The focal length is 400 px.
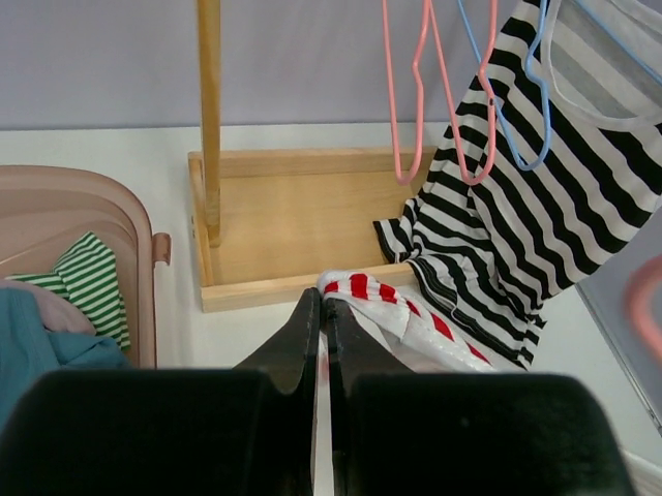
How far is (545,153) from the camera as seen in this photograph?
1.614 feet

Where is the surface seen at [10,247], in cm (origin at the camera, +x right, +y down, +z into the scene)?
(-39.1, -0.5, 48.5)

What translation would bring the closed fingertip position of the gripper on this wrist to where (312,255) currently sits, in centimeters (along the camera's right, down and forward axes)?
(-2.7, -1.3, 45.8)

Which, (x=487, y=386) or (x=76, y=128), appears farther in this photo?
(x=76, y=128)

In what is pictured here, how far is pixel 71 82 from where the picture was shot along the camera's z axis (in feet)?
1.83

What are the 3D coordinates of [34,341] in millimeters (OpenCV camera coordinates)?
(-278, 84, 372)

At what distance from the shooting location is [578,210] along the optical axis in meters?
0.47

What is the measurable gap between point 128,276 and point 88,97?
0.968 ft

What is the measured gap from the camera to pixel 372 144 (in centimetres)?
76.5

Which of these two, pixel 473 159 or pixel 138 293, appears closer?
pixel 138 293

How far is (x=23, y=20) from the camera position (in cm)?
47.7

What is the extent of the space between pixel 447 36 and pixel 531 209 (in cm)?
33.1

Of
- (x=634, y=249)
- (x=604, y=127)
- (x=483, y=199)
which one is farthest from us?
(x=634, y=249)

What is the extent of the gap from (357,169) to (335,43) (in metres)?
0.20

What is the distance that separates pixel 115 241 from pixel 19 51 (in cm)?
27.3

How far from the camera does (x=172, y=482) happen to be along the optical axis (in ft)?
0.09

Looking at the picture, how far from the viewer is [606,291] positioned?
2.385 feet

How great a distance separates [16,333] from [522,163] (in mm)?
598

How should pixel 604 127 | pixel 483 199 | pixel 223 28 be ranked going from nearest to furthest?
pixel 604 127
pixel 223 28
pixel 483 199

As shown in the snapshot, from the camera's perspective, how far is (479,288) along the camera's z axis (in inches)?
25.43

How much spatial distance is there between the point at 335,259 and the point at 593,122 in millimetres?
366

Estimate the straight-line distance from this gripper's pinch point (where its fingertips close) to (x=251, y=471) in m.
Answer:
0.12

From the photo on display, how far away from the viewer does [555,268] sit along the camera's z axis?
51.4 cm

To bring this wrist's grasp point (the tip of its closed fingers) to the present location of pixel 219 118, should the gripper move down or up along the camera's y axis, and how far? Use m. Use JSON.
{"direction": "up", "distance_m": 0.146}

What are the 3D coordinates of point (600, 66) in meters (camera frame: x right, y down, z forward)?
(0.290, -0.201, 0.432)

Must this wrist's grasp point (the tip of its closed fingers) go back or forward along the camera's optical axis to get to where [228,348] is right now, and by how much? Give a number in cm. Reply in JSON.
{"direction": "forward", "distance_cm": 36.5}

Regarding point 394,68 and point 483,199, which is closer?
point 483,199
